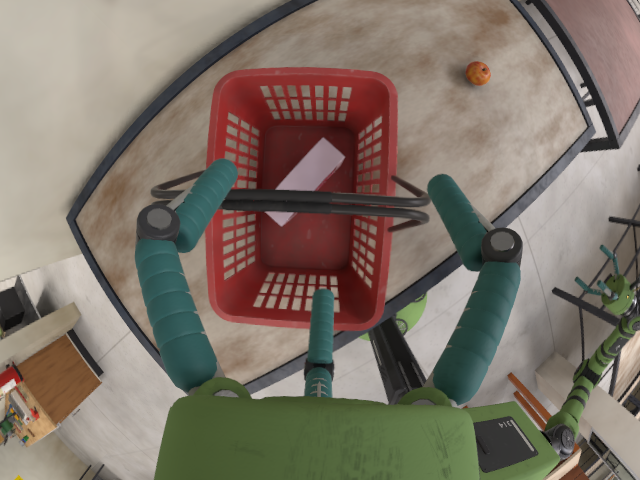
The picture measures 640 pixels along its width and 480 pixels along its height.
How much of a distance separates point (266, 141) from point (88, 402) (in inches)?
154.94

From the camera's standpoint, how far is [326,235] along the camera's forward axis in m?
0.626

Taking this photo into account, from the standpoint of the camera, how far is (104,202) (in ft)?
2.043

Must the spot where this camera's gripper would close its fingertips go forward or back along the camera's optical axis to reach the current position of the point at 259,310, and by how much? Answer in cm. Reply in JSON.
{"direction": "forward", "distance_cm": 31.7}

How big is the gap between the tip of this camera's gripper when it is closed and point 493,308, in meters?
0.087

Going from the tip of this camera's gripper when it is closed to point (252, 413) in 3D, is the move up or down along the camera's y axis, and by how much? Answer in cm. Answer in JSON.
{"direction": "down", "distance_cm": 3.3}

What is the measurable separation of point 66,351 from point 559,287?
15.204 ft

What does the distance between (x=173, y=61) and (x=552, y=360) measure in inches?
131.31

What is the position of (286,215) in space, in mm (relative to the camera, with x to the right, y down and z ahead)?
(-62, -45, 479)

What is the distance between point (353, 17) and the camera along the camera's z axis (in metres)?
0.528

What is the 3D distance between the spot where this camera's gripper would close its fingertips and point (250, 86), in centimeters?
38.8

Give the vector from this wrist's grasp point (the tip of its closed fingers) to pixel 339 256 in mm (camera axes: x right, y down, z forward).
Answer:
(43, 47, 504)

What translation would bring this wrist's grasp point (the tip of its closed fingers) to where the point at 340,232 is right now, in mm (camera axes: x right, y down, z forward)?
(44, -11, 494)

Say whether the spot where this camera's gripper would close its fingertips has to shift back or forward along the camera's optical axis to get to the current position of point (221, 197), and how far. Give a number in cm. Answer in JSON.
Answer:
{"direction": "back", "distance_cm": 3.5}

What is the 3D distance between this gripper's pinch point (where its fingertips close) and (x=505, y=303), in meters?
0.089

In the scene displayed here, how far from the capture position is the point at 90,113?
1.413ft

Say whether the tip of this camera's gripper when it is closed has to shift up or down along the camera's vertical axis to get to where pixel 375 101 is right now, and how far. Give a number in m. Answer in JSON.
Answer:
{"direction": "up", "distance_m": 0.237}

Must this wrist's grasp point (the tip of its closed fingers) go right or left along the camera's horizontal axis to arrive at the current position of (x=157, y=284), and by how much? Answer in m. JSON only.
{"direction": "left", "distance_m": 0.046}

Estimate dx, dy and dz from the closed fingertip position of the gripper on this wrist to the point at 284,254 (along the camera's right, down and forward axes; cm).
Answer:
(-9.1, 4.2, 50.6)

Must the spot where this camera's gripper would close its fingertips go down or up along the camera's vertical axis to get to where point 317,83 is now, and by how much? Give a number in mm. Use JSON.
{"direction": "up", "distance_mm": 253}
